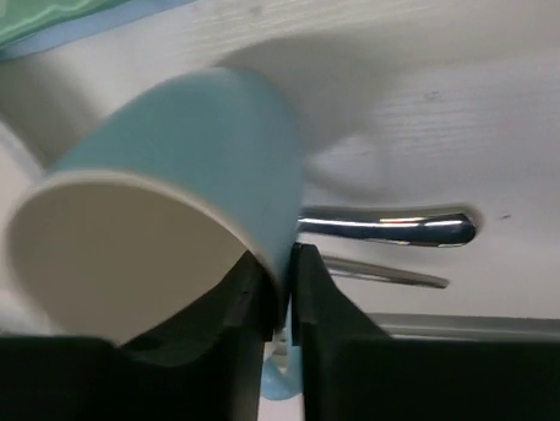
Need depth of pixel (x=347, y=241) from the camera. In mm, please. Just the number.
239
Along the viewing direction, how far away is pixel (x=170, y=323)? In mm, please. Just the number.
88
How far into the scene is pixel (x=124, y=19), counting from the camera? In mm, please. Just the number.
206
